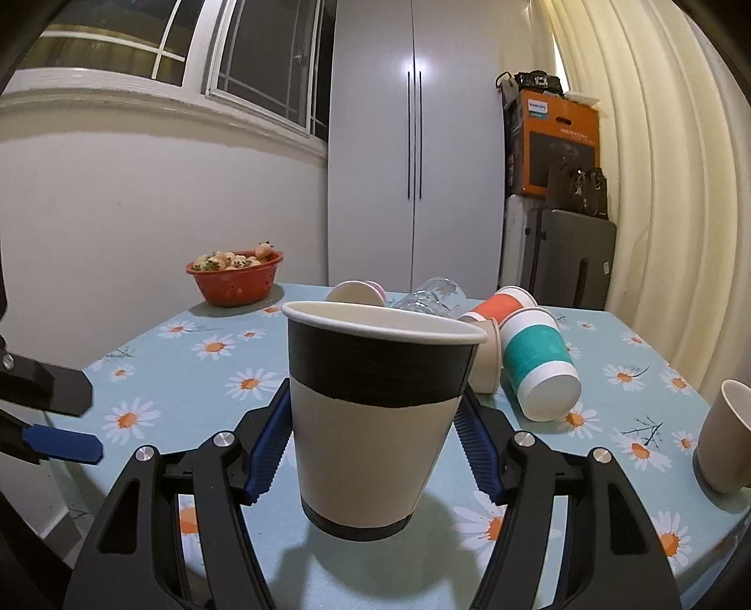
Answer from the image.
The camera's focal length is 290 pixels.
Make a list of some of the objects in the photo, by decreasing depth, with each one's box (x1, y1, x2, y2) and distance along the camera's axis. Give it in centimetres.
1. white wardrobe: [328, 0, 505, 298]; 149.4 cm
2. orange cardboard box: [507, 90, 599, 197]; 96.4 cm
3. black handbag: [545, 159, 608, 220]; 90.4 cm
4. red bowl: [185, 250, 284, 307]; 43.6 cm
5. clear plastic cup: [391, 277, 467, 319]; 31.6 cm
6. orange and white cup: [460, 286, 537, 325]; 30.6 cm
7. plain beige cup: [464, 319, 501, 394]; 21.4 cm
8. teal and white cup: [499, 307, 581, 421]; 19.5 cm

